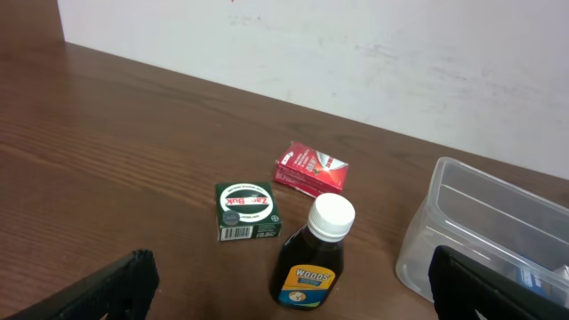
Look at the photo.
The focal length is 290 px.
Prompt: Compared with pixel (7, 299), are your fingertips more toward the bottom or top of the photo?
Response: Top.

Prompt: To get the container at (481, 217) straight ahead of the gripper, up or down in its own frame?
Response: Down.

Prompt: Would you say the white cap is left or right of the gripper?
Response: Right.

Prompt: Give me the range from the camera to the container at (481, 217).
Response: 311 mm.

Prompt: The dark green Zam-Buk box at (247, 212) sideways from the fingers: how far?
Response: 39 mm left.

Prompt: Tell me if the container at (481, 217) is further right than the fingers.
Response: Yes.

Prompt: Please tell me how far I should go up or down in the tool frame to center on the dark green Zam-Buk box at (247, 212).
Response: 104 mm down.

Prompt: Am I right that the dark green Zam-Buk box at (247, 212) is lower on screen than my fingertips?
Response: No.

